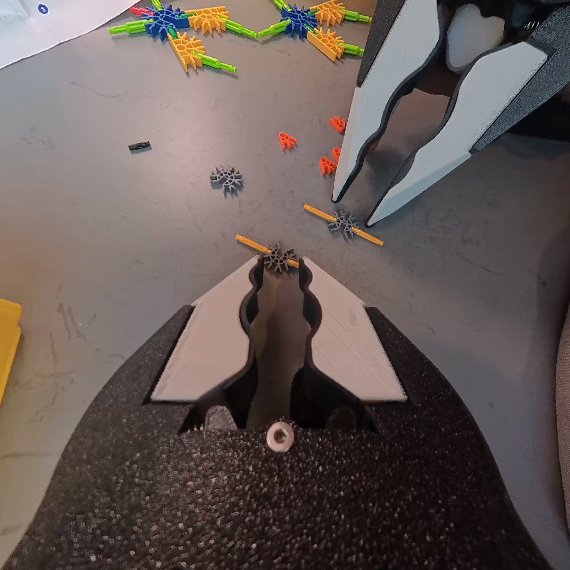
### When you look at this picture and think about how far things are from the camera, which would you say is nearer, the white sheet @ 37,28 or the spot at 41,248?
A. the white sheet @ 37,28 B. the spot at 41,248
B.

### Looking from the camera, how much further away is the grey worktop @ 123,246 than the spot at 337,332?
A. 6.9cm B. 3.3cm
A.

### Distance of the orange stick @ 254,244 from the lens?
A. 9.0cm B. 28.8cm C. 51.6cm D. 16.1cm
D.

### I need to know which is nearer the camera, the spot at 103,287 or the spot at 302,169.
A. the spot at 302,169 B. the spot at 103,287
B.

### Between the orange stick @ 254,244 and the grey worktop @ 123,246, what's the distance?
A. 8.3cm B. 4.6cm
A.

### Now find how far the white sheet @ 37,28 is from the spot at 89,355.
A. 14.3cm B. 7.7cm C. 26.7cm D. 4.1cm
C.

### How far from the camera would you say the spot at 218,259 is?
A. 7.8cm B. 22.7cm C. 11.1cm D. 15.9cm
D.

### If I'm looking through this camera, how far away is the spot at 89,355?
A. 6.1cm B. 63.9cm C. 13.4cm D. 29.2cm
C.

